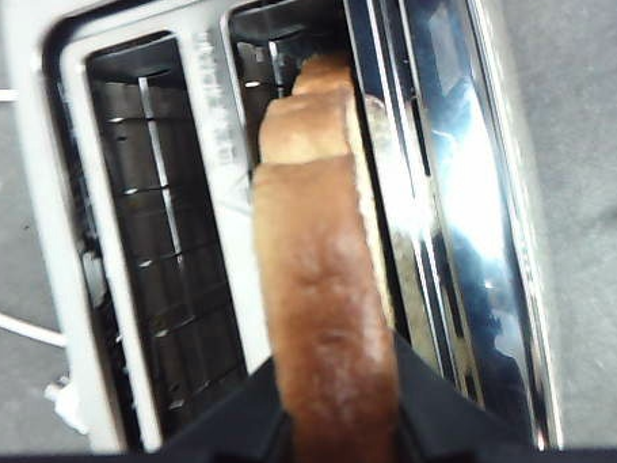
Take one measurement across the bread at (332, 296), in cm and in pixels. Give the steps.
Physical size: about 1.8 cm
Edges: (264, 306), (385, 289)
Size in pixels = sqrt((385 - 264)^2 + (306 - 289)^2) = 122 px
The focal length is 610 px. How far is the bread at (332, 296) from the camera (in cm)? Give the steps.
Depth = focal length * physical size / size in pixels = 610 * 1.8 / 122 = 9.0 cm
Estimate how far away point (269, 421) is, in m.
0.09
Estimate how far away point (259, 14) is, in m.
0.18
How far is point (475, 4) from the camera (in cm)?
16.3
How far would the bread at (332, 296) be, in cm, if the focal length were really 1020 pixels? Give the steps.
Depth = focal length * physical size / size in pixels = 1020 * 1.8 / 122 = 15.0 cm
